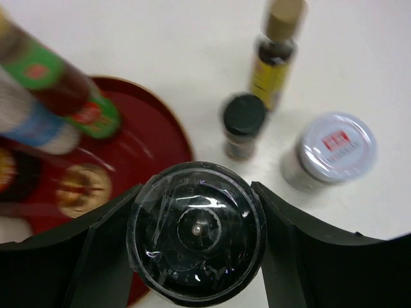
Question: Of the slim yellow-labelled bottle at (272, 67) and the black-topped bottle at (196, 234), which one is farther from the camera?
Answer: the slim yellow-labelled bottle

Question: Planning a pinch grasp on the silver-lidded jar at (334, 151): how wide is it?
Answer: 60 mm

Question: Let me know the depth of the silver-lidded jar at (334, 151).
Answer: 212 mm

